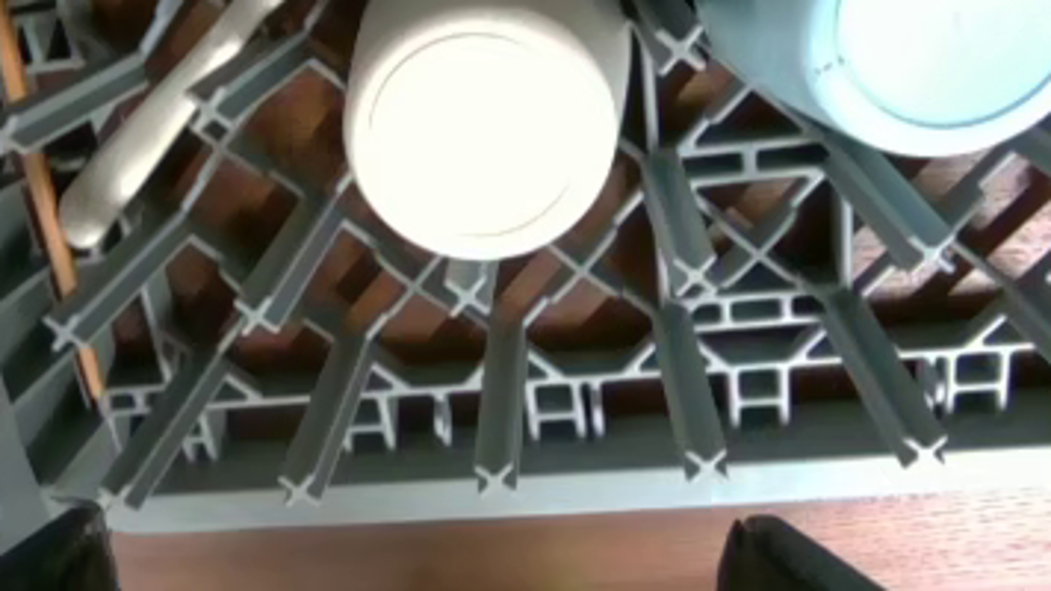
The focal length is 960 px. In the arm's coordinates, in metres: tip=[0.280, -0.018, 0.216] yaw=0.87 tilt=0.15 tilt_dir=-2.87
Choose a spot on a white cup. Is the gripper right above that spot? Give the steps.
White cup: at (491, 66)
Going straight down, the gripper lands at: (489, 191)
Error right in the picture ≈ -0.001 m
Error up in the picture ≈ 0.027 m
Picture right, in the arm's axes = (cos(yaw), sin(yaw)) = (cos(0.87), sin(0.87)) = (0.645, 0.764)
Picture up, in the arm's axes = (-sin(yaw), cos(yaw)) = (-0.764, 0.645)
Move = error right * picture right + error up * picture up = -0.001 * (0.645, 0.764) + 0.027 * (-0.764, 0.645) = (-0.021, 0.017) m
New position = tip + move = (0.280, -0.018) + (-0.021, 0.017) = (0.259, -0.001) m
Distance to move = sqrt((-0.021)^2 + 0.017^2) = 0.027 m
Lined up (within 0.02 m)? 0.027 >= 0.02, so no
